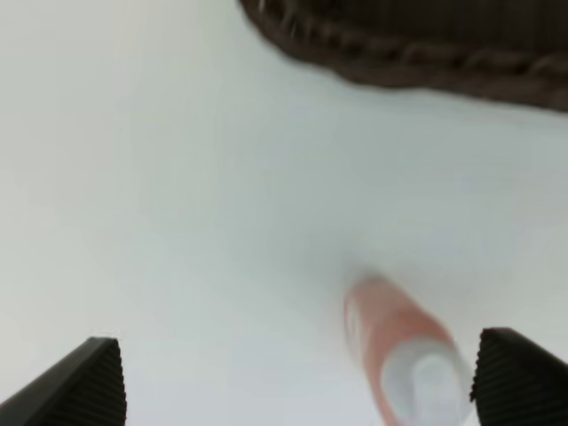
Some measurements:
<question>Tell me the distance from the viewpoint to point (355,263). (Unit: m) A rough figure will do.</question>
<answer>~0.28 m.</answer>
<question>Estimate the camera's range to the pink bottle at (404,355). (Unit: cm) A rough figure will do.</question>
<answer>~18 cm.</answer>
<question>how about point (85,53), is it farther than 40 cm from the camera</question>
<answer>No.</answer>
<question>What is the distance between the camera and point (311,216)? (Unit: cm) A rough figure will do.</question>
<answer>~28 cm.</answer>
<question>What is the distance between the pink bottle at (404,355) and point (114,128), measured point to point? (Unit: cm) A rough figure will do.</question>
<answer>~19 cm.</answer>
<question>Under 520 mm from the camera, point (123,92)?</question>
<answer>Yes.</answer>
